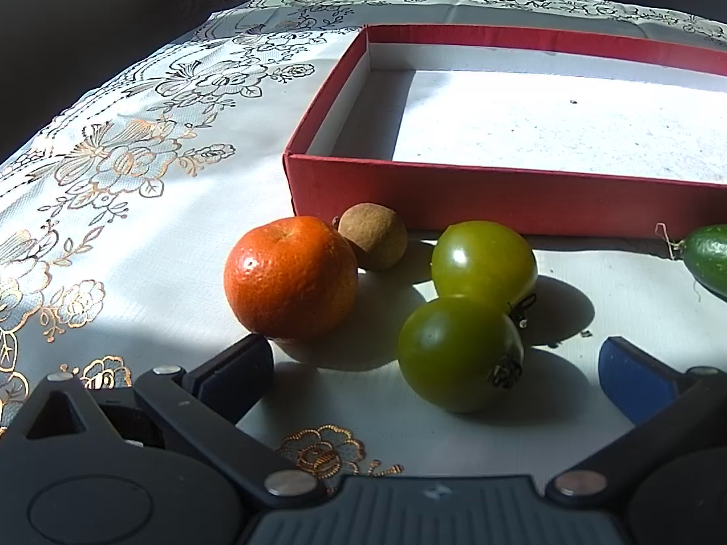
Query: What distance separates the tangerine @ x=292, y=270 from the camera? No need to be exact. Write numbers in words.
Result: one hundred forty-one millimetres
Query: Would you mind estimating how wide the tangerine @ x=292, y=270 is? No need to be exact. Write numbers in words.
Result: forty-three millimetres
